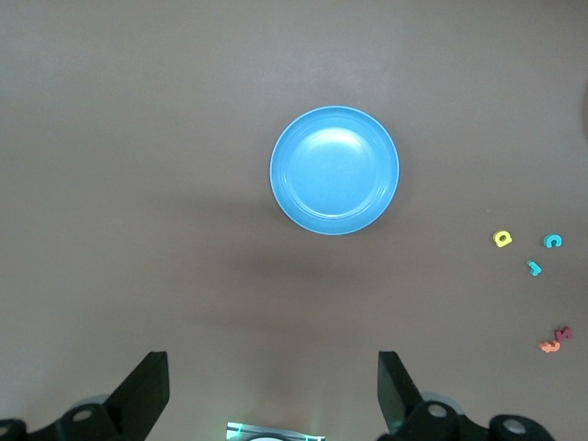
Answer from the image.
the blue plate, width
(Unit: cm) No need to be exact. Return JSON.
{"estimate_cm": 20}
Along the viewing direction, how far away is the blue plate? (Unit: cm) No need to be exact. Return JSON.
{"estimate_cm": 56}
